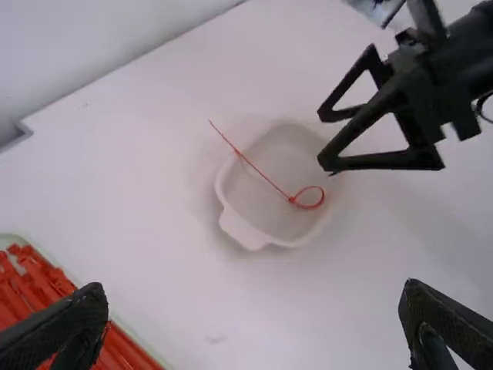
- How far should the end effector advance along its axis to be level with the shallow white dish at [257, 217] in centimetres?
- 26.3 cm
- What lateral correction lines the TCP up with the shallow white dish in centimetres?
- Right 0.5 cm
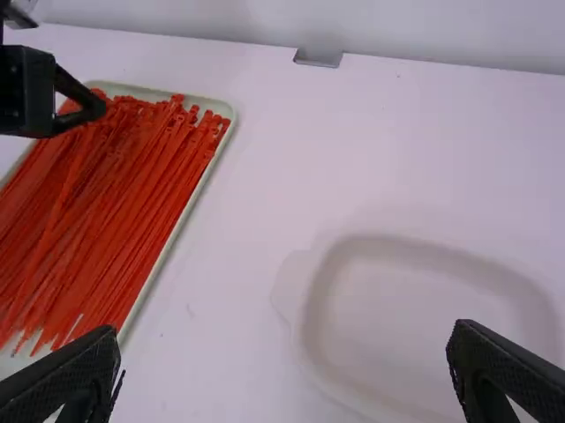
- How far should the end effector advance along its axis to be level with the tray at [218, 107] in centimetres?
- 39.0 cm
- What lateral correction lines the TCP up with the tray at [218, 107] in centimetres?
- Left 8.6 cm
